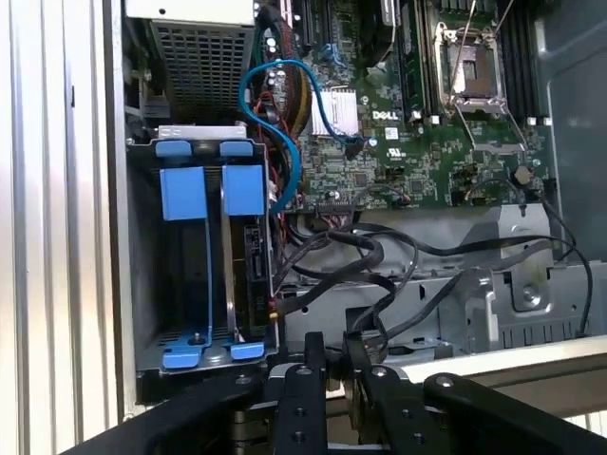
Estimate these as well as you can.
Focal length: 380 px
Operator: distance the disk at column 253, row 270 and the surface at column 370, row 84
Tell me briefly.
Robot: That's roughly 25cm.
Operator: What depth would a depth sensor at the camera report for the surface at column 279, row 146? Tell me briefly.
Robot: About 27cm from the camera.
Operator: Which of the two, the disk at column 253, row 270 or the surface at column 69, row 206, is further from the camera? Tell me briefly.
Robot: The surface at column 69, row 206 sits farther back.
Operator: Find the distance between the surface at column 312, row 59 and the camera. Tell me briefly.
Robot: Its depth is about 35cm.
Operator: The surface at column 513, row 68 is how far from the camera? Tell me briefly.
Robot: I'd estimate 40cm.
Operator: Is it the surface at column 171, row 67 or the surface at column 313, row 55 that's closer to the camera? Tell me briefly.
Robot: Pretty sure it's the surface at column 171, row 67.
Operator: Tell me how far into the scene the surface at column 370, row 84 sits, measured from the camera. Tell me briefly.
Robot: Around 37cm.
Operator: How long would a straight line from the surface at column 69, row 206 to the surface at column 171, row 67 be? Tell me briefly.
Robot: Looks like 17cm.
